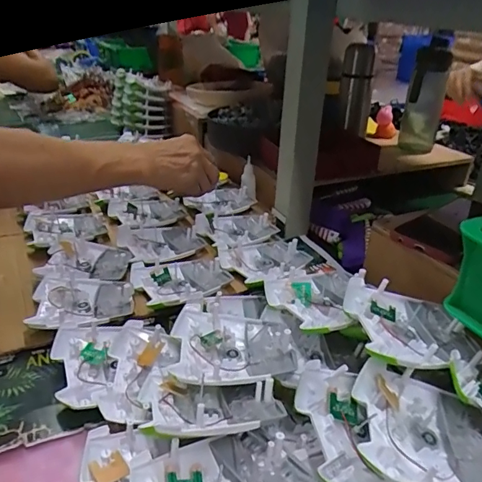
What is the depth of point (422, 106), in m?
0.846
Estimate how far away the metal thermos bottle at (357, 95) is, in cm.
86.4
